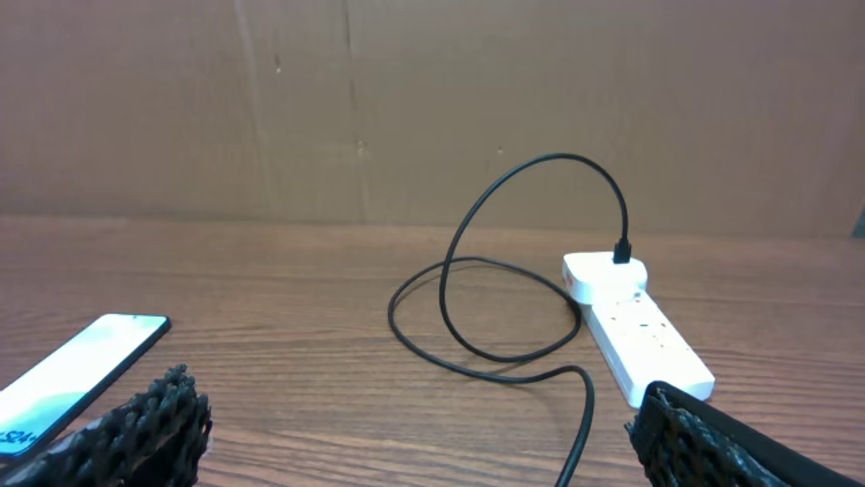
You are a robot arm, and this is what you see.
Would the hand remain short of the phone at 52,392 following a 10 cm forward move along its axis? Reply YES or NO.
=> YES.
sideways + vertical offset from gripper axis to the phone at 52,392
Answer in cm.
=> It's 29.7 cm left and 17.9 cm down in the gripper's frame.
